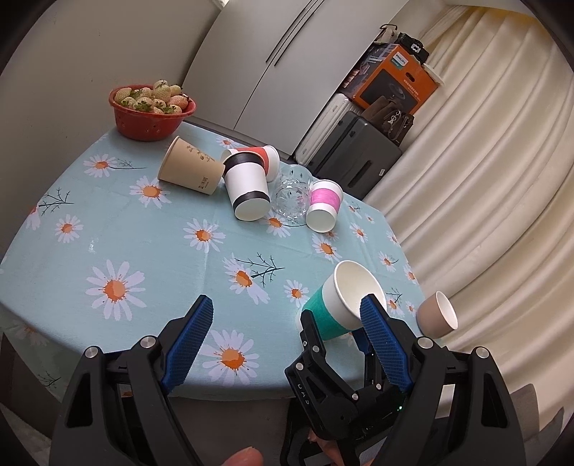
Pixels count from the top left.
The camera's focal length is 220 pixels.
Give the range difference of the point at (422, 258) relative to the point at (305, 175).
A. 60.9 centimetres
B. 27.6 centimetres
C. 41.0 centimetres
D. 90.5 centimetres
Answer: A.
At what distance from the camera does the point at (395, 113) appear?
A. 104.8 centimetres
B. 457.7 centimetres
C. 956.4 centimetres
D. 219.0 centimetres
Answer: A.
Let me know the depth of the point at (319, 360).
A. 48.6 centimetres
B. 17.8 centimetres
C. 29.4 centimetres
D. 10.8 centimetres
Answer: B.
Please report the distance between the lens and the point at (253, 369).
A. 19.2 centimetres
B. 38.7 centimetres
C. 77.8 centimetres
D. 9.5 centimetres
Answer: A.
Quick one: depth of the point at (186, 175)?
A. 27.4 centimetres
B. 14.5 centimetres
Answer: A.
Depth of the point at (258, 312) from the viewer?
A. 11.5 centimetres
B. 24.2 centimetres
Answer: B.
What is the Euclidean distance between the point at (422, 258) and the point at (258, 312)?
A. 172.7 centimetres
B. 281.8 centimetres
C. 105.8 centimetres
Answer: C.
